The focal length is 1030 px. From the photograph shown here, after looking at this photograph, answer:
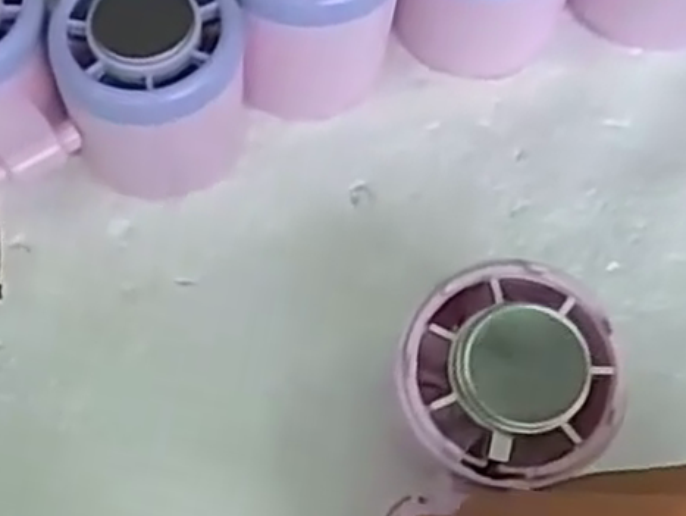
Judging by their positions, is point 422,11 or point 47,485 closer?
point 47,485

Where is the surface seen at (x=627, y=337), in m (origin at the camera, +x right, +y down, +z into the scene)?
(0.083, 0.024, 0.320)

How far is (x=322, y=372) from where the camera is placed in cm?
30.5

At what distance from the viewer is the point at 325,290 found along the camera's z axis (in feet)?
1.044

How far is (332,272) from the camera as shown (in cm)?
32.1

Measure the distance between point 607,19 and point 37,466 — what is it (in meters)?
0.237

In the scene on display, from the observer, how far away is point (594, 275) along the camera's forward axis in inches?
12.86

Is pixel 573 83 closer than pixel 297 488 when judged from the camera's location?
No

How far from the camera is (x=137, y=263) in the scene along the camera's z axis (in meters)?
0.319

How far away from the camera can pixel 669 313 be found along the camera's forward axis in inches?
12.78

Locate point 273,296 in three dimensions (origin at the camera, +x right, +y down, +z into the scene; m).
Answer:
(-0.021, 0.012, 0.316)

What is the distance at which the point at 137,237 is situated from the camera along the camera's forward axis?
0.324 metres

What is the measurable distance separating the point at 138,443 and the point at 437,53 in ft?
0.548

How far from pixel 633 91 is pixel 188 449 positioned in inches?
7.38

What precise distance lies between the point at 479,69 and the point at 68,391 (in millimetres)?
175

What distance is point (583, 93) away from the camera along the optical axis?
35.9 centimetres

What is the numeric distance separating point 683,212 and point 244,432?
0.504 ft

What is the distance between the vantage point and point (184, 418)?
29.9 centimetres

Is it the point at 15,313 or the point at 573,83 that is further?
the point at 573,83

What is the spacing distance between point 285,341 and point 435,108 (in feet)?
0.325

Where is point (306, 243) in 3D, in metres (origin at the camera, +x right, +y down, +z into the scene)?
(-0.012, -0.004, 0.325)
